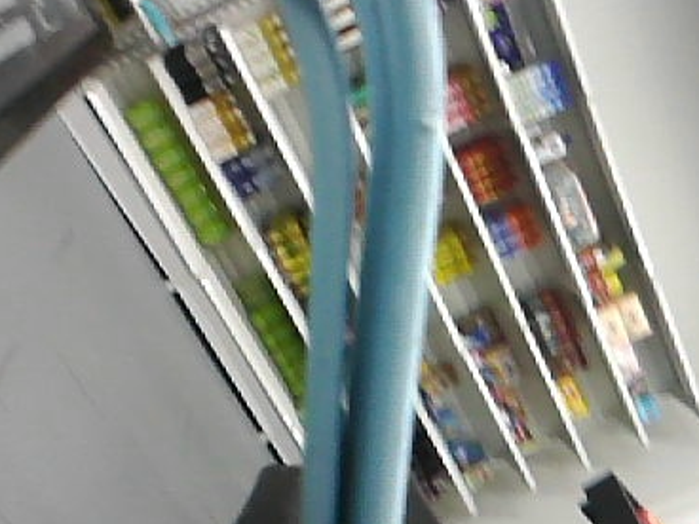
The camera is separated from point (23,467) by 233.6 cm.
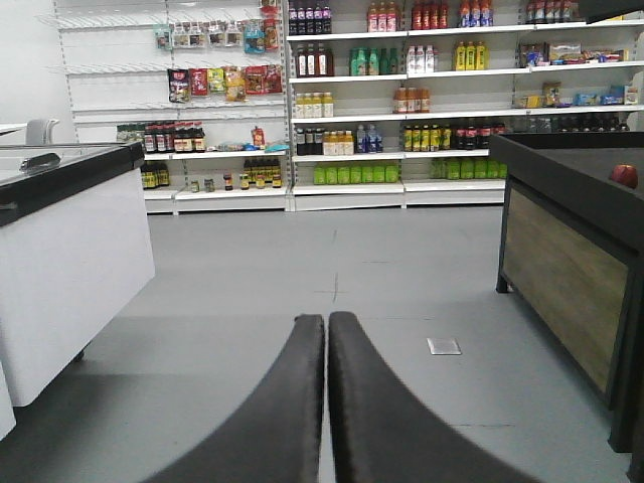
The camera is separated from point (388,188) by 401.7 cm.
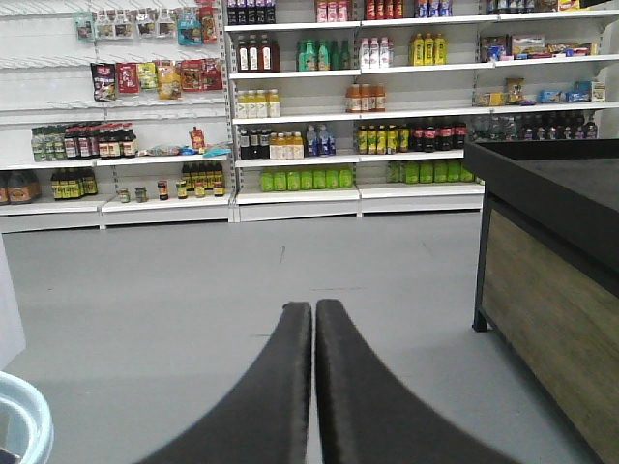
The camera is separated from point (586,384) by 120.1 cm.
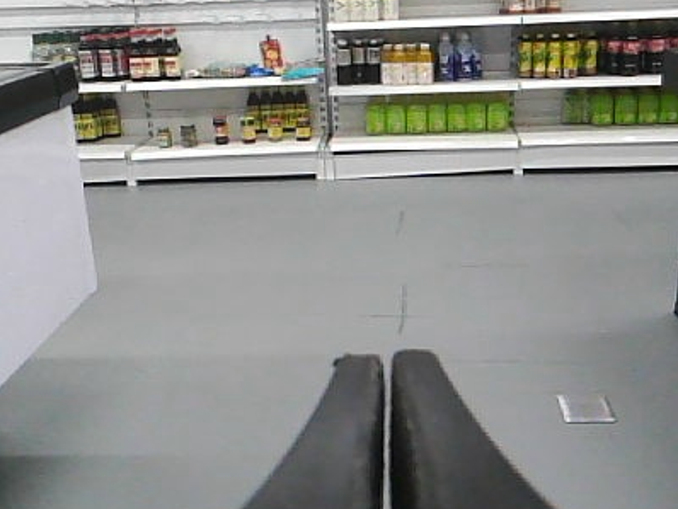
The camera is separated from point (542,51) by 389.1 cm.
